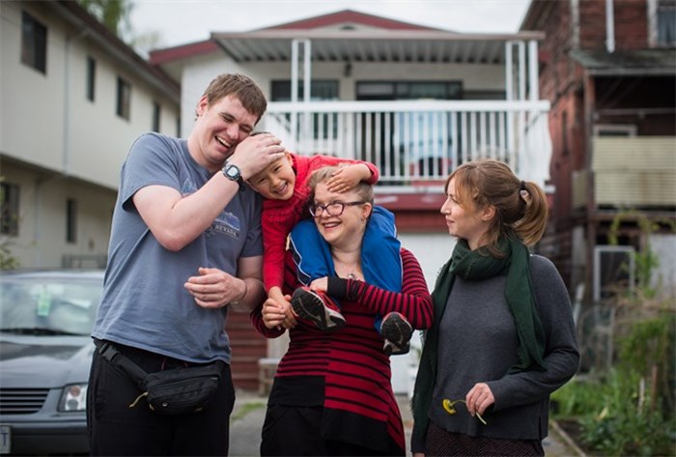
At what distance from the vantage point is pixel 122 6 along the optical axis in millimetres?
26516

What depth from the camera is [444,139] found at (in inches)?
425

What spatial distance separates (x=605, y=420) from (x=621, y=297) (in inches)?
61.9

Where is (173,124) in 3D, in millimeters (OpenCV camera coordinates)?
(-5391, -3415, 24016)

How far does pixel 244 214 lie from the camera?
2.73 m

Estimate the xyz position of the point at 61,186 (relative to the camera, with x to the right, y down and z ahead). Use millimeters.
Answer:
(-6820, -1024, 18078)

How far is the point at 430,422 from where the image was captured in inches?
109

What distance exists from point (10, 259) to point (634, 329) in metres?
6.44

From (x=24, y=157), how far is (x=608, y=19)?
13137 mm

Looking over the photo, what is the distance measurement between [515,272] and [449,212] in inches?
13.1

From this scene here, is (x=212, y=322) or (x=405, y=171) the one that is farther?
(x=405, y=171)

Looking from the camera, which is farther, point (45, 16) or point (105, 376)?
point (45, 16)

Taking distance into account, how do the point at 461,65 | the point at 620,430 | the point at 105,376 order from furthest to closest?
the point at 461,65 > the point at 620,430 > the point at 105,376

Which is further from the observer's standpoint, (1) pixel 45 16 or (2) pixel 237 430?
(1) pixel 45 16

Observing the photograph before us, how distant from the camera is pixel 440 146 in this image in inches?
457

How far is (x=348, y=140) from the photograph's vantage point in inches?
438

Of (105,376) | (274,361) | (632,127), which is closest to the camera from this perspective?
(105,376)

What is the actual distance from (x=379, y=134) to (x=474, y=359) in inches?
324

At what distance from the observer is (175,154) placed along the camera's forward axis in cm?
263

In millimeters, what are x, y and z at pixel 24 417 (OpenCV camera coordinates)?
(-2211, 1336, 5176)

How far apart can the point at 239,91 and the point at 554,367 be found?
148 centimetres

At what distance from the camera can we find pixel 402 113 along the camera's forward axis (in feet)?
39.5

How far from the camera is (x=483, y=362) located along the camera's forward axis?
2.63 metres
